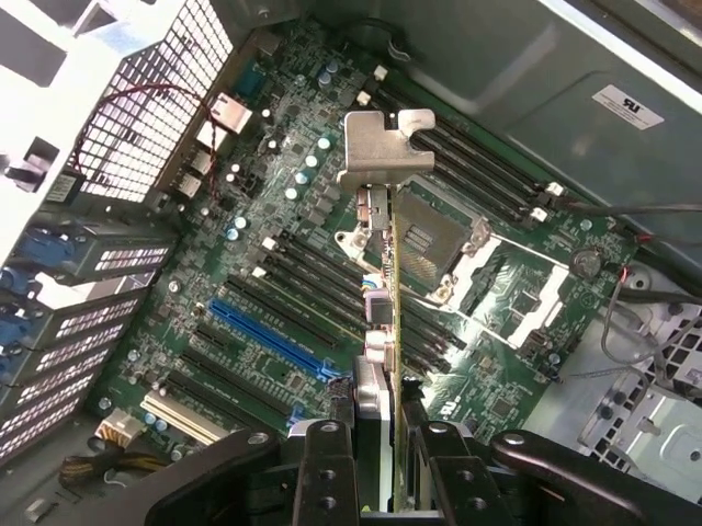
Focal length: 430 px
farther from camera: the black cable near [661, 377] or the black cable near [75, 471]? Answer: the black cable near [661, 377]
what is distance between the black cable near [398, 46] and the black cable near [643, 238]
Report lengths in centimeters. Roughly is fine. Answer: ~22 centimetres
